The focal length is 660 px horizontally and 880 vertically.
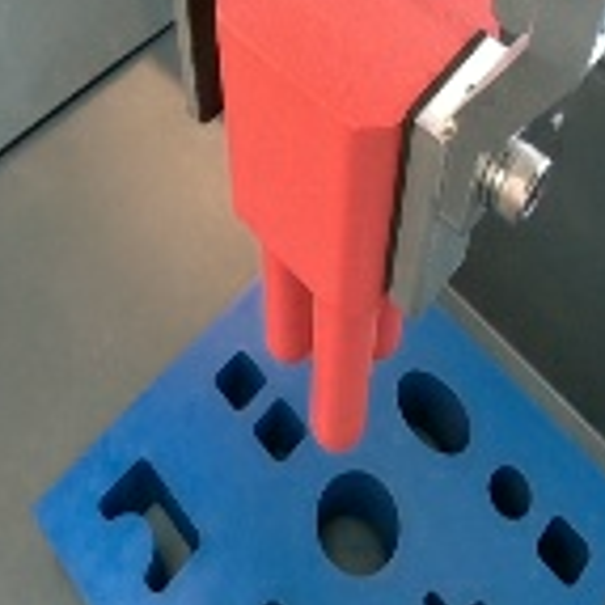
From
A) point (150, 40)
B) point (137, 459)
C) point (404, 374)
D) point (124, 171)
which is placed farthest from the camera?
point (150, 40)

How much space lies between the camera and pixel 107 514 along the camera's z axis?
0.35 metres

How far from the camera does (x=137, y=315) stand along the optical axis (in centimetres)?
44.7

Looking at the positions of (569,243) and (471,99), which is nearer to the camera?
(471,99)

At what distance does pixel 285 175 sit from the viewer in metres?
0.13

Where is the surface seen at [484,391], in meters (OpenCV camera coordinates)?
(0.103, 0.038, 0.376)

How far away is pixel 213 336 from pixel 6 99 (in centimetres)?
24.8

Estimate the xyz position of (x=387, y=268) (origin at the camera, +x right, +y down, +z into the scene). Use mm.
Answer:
(17, -5, 133)

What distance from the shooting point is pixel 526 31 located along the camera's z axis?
0.10 metres

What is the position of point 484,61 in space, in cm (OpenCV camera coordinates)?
(3.1, -3.0, 11.2)

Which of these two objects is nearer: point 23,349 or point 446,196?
point 446,196

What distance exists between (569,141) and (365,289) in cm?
26.1

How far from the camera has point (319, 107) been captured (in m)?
0.11

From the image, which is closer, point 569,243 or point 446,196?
point 446,196

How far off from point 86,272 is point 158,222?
2.31 inches

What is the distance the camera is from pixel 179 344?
1.437ft

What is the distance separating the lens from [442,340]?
39.0cm

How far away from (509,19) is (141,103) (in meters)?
0.47

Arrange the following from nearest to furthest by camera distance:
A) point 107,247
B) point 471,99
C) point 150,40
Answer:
1. point 471,99
2. point 107,247
3. point 150,40

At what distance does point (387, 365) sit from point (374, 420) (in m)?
0.03

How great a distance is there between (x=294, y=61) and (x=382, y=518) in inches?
11.22

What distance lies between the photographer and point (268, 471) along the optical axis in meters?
0.35

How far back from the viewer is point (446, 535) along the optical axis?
0.34m
